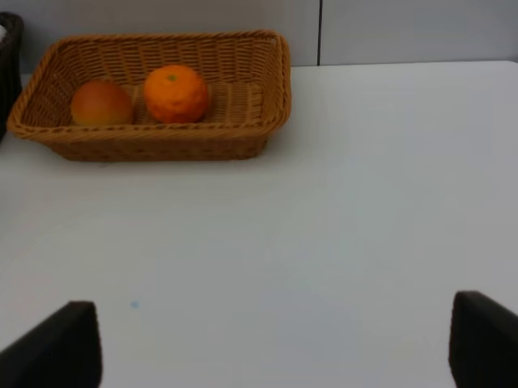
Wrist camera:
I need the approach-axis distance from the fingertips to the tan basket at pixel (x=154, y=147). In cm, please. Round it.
42 cm.
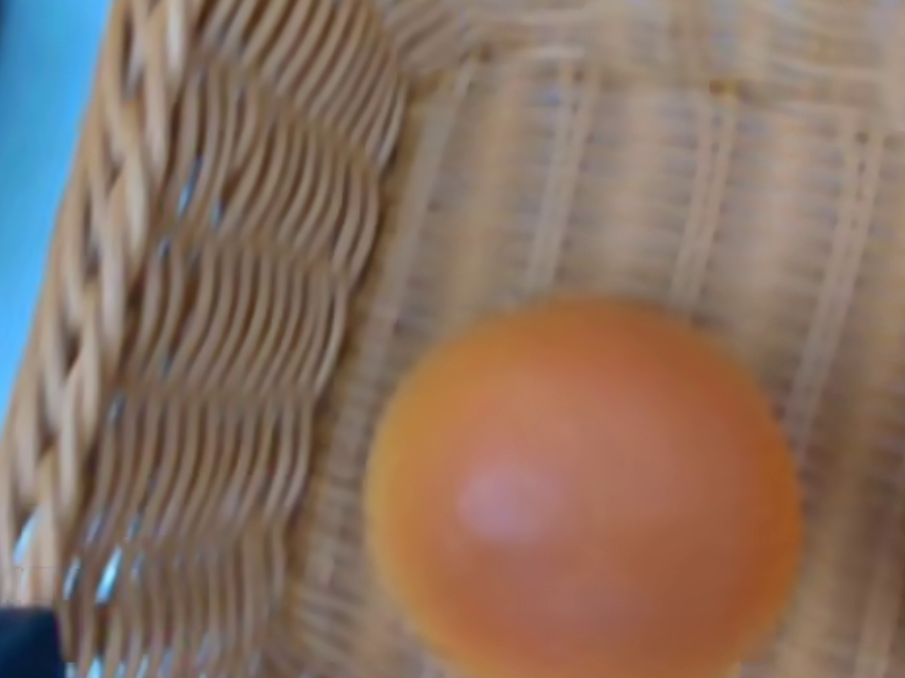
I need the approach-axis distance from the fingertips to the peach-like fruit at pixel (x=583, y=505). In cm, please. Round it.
5 cm.
